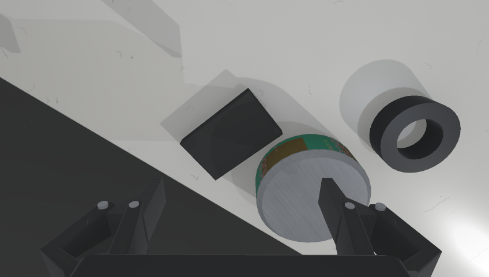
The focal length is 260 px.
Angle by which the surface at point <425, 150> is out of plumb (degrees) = 0 degrees
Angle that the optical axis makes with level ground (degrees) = 66 degrees
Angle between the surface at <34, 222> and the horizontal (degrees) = 90 degrees
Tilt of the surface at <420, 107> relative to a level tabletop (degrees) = 1 degree
